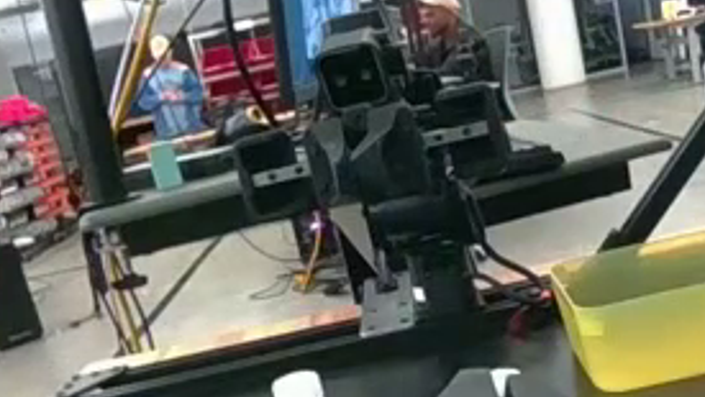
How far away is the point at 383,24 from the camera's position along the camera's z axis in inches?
21.59

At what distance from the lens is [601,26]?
138.46 inches

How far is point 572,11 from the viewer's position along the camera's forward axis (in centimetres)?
345.8

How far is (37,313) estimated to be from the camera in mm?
3444

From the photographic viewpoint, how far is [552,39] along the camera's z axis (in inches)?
135.81

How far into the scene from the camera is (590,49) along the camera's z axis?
3.462 m

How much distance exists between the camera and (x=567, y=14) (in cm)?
344.3
